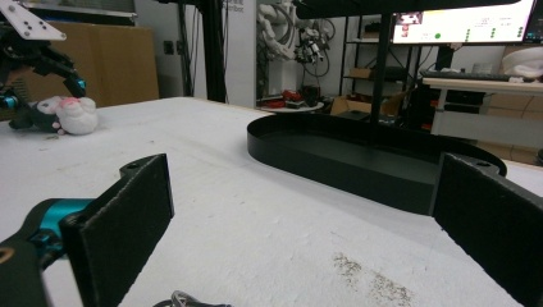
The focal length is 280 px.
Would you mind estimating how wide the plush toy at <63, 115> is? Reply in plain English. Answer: Just about 55mm.
